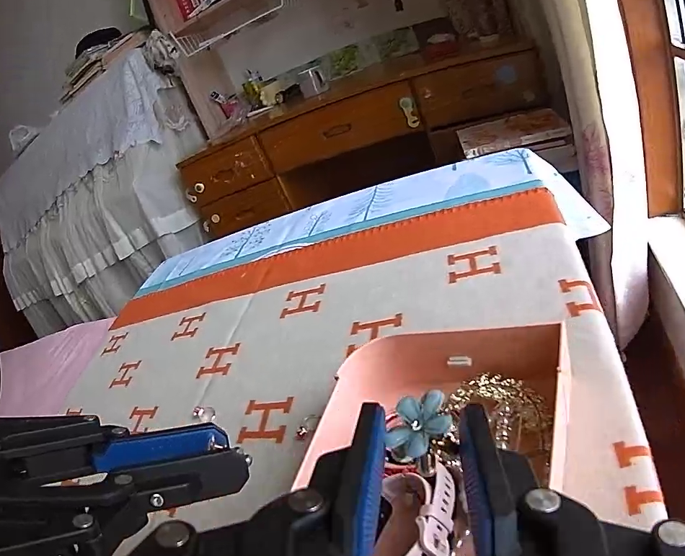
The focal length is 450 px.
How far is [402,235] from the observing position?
47.3cm

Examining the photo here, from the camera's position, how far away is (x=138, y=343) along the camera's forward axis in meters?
0.56

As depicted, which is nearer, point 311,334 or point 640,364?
point 311,334

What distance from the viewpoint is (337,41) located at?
1.56 m

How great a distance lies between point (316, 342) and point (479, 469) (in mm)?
302

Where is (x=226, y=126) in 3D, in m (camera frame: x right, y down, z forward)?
(-0.457, -0.575, 1.583)

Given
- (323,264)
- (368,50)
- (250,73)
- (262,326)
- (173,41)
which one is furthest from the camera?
(250,73)

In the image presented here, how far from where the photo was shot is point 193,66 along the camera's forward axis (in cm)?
152.5

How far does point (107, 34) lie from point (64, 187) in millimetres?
684

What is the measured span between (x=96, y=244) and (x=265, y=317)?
59.01 inches

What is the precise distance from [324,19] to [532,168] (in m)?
1.39

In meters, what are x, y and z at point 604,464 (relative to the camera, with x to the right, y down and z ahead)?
(0.132, 0.097, 0.184)

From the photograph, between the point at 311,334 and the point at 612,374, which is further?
the point at 311,334

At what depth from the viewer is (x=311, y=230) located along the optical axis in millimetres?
597

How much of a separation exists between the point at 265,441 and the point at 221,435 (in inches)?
5.67

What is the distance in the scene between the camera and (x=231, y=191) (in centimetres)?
143.9

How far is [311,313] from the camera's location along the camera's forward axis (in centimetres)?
42.5

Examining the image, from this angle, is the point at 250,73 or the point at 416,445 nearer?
the point at 416,445

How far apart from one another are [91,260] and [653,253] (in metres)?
1.93

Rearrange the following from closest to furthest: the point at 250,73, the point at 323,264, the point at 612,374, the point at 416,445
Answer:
the point at 416,445 < the point at 612,374 < the point at 323,264 < the point at 250,73

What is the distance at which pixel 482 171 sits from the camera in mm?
534

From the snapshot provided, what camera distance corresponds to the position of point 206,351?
1.497ft

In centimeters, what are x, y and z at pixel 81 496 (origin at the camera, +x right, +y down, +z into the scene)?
(-8.8, 6.7, 11.2)
